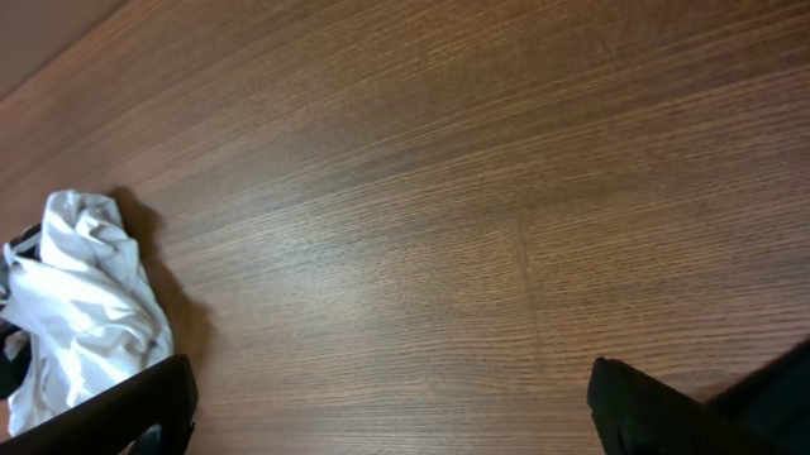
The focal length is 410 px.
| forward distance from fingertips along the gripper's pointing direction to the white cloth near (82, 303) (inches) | 8.4 |
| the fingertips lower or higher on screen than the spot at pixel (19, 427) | higher |
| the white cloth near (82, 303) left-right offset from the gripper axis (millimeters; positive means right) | -272 |
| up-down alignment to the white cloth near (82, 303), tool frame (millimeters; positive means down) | 132 |
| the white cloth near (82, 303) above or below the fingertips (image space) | above |
